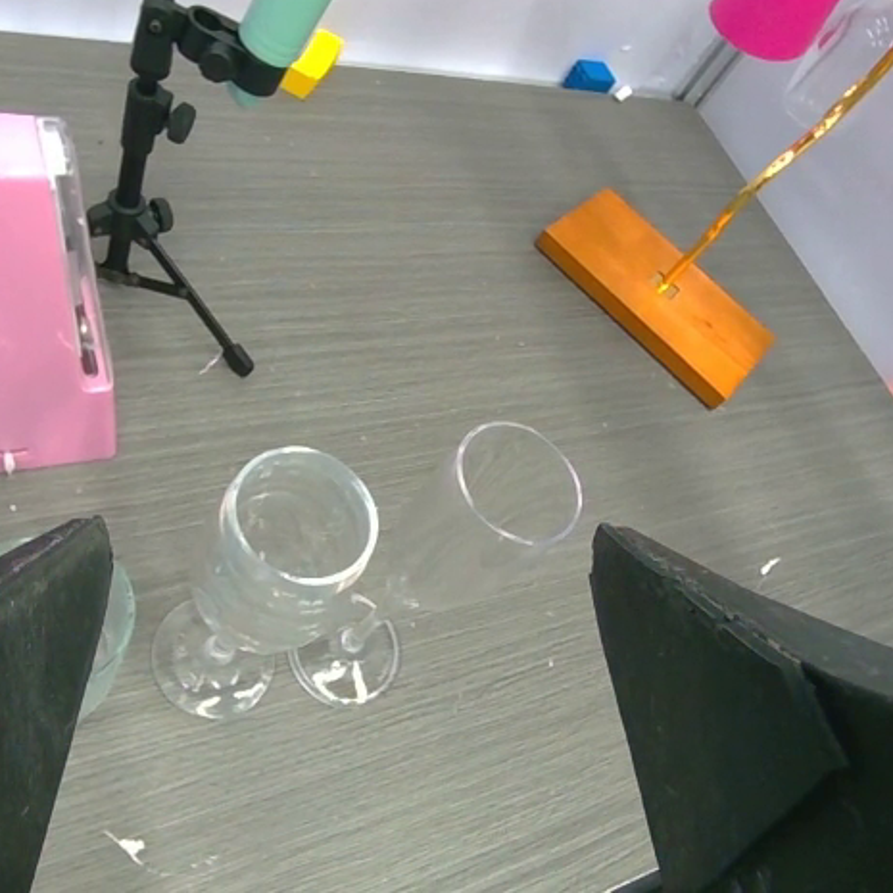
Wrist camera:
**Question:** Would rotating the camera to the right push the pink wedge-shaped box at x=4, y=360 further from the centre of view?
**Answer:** yes

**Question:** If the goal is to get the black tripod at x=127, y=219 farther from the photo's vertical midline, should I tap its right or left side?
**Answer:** right

